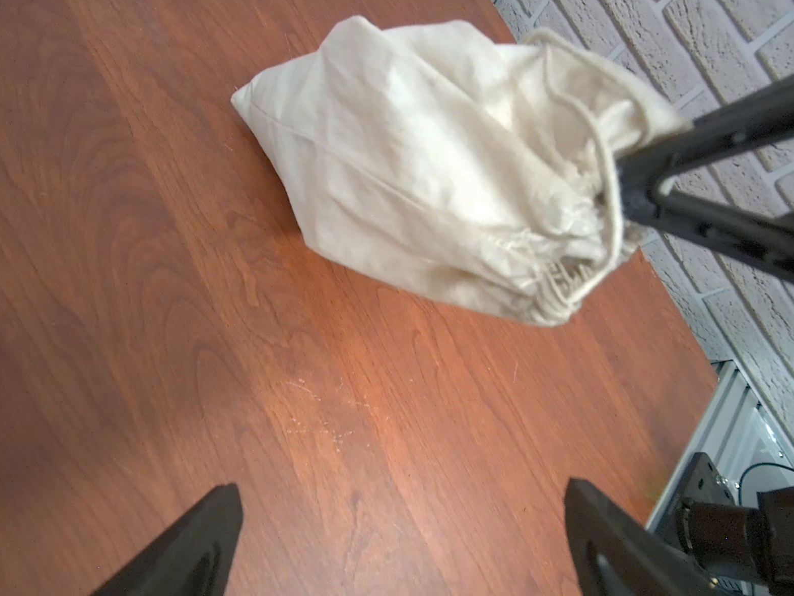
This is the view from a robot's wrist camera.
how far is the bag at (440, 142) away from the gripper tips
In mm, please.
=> 127 mm
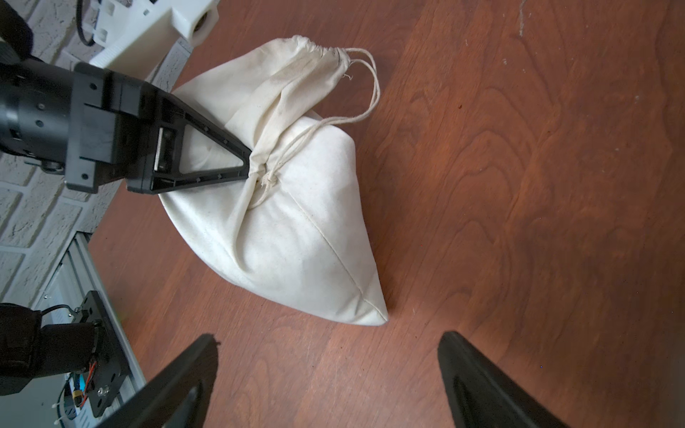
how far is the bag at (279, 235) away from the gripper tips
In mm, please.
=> 90 mm
